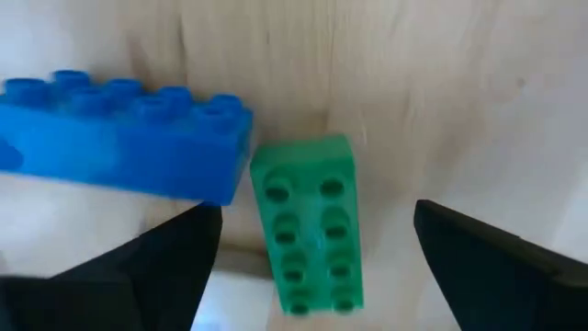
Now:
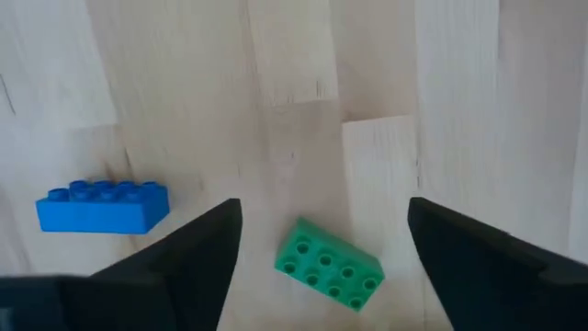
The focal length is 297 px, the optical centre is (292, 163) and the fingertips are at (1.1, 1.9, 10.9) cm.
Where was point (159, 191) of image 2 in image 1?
[244, 119]
